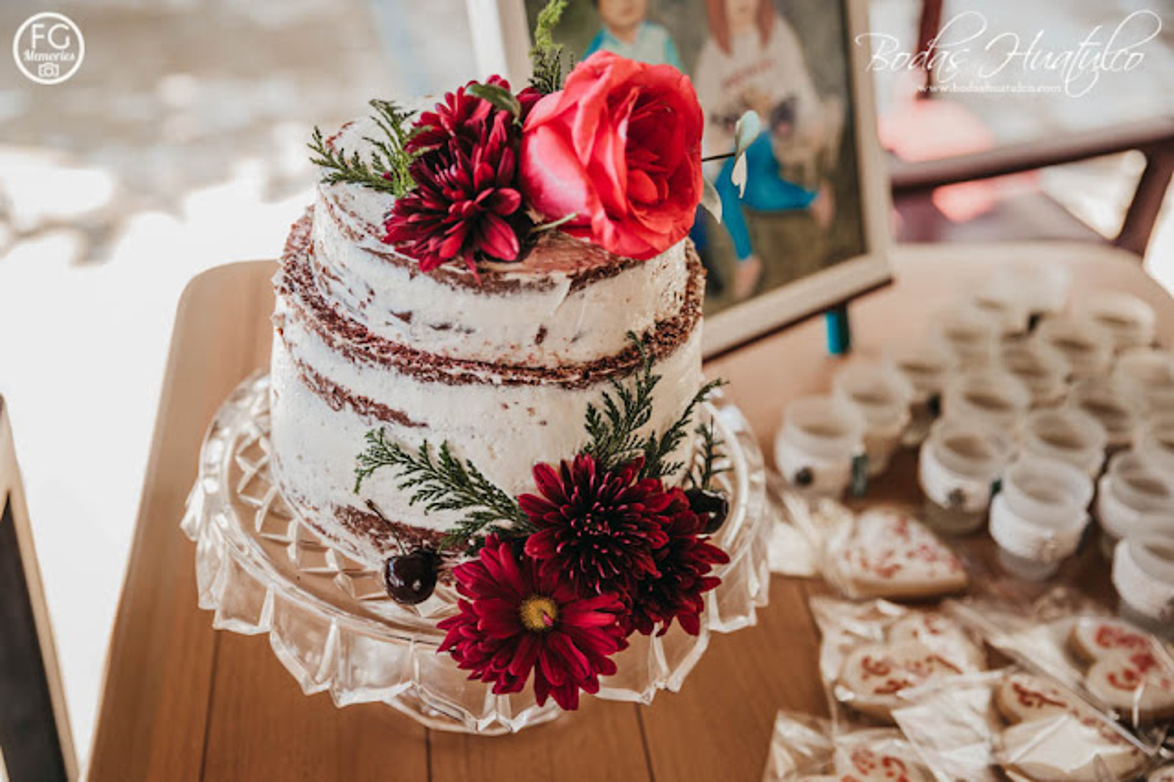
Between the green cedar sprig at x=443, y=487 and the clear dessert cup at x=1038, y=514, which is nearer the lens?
The green cedar sprig.
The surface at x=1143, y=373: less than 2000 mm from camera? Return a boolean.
True
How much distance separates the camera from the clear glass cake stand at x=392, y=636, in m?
0.678 m.
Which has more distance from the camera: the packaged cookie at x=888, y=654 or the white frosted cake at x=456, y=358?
The packaged cookie.
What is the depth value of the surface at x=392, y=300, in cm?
64.0 cm.
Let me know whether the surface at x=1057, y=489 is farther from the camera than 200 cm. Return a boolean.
False
